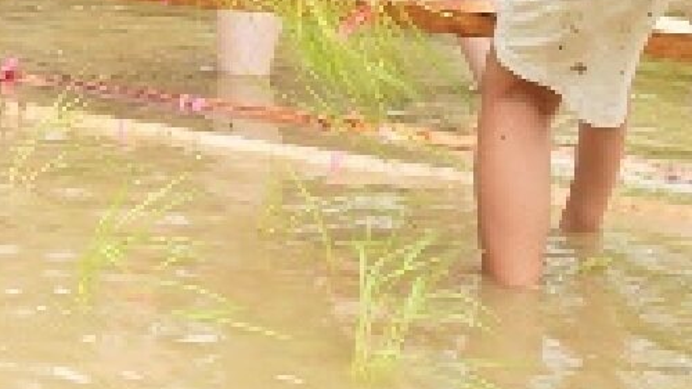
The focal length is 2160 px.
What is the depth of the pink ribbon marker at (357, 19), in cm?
394.9
